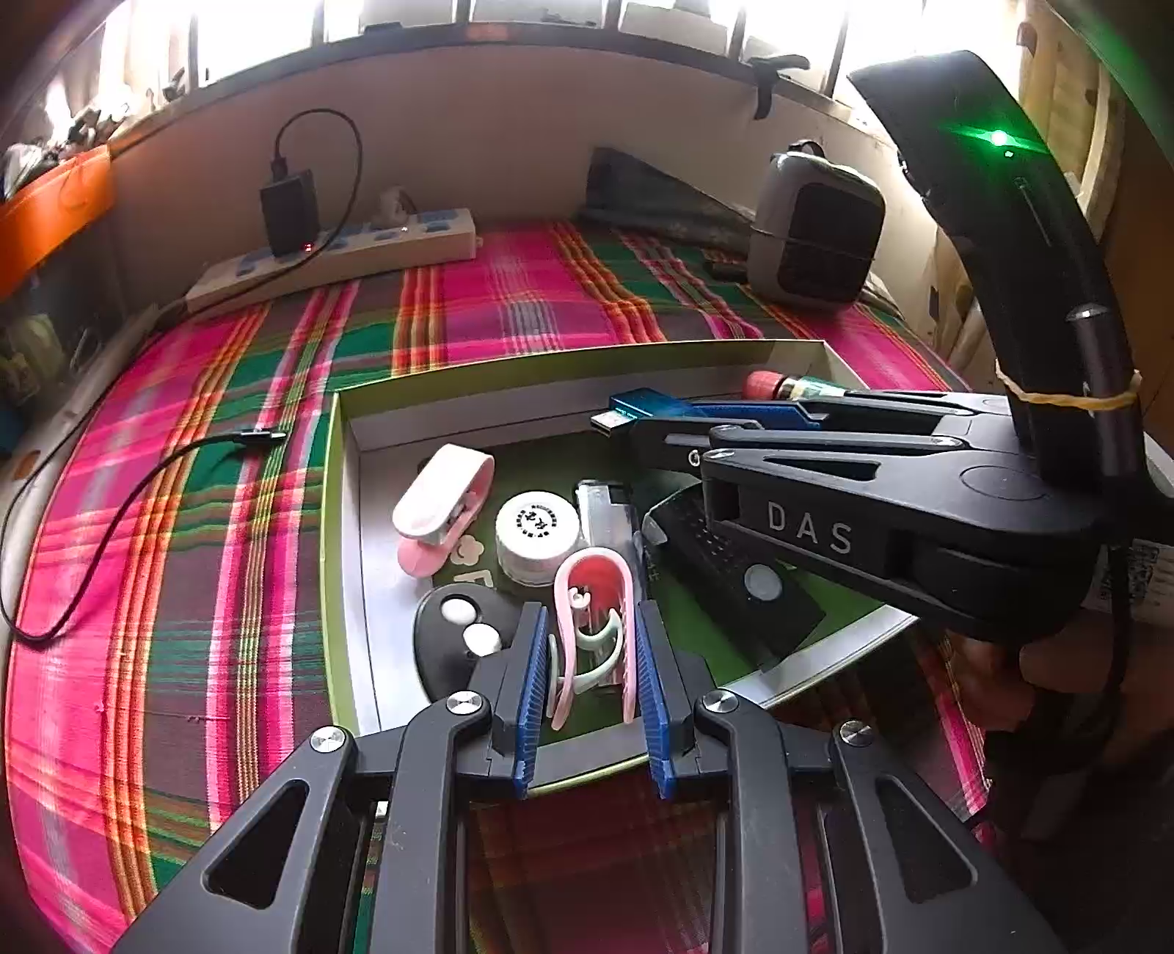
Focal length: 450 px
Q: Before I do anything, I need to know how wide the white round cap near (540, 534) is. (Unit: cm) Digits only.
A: 2.6
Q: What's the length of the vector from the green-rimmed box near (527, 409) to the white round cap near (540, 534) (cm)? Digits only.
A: 6.8
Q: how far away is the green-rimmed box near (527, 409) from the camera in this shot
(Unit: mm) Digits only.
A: 185
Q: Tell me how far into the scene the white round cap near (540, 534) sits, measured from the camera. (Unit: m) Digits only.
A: 0.139
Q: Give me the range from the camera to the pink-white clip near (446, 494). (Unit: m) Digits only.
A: 0.138
